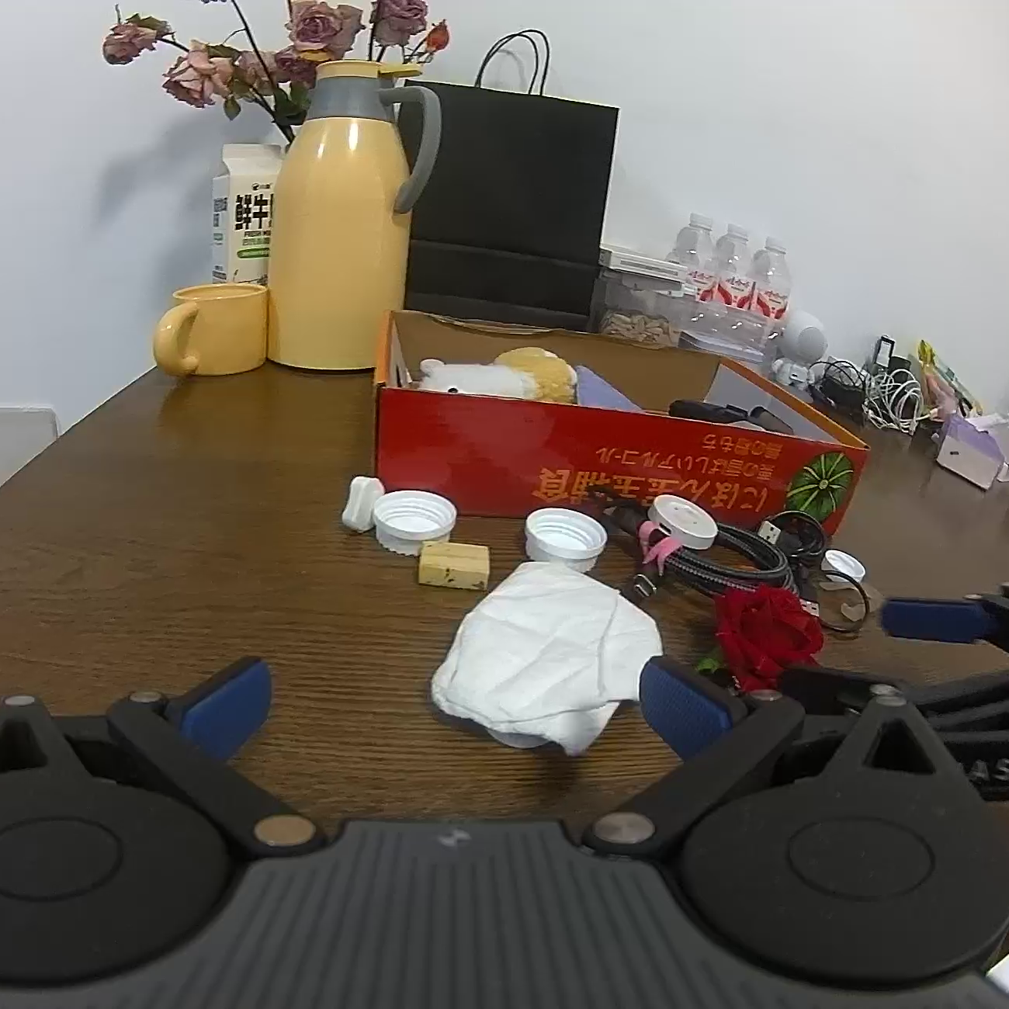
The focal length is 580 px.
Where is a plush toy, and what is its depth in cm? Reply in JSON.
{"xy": [526, 372], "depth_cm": 40.8}
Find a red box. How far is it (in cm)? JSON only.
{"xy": [500, 457], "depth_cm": 29.9}
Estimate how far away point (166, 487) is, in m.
0.314
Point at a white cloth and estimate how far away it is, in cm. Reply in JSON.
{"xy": [552, 650], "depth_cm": 20.8}
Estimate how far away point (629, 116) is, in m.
0.619
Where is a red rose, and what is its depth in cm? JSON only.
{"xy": [768, 632], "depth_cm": 21.0}
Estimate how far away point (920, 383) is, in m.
0.740
